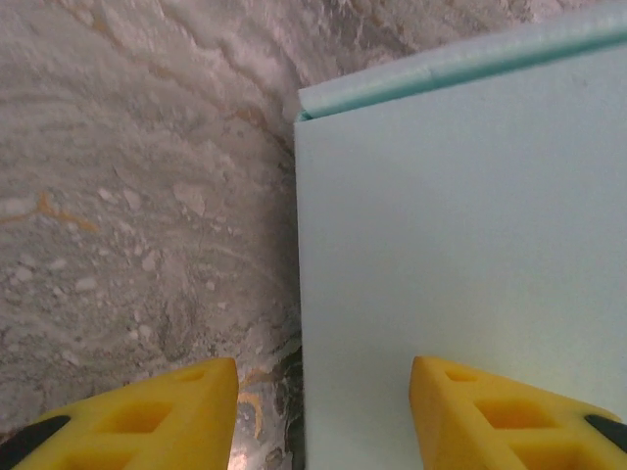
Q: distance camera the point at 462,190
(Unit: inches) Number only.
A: 3.6
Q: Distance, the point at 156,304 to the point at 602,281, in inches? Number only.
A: 4.1
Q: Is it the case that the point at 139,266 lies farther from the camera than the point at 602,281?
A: Yes.
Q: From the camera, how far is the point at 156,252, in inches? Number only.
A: 4.1
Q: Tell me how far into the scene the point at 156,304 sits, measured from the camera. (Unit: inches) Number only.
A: 4.1
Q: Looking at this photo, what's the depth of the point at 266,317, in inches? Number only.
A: 4.8
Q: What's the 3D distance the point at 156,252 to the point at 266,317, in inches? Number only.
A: 1.6
